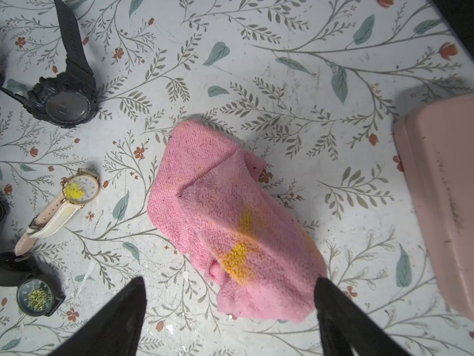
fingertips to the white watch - 20.4 centimeters.
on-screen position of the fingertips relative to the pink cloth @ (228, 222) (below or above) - Below.
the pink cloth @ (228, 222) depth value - 14.8 centimeters.
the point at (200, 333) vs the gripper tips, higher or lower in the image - Lower.
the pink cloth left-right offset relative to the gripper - Left 0.5 centimeters.
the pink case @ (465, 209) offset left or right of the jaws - Right 17.7 centimeters.
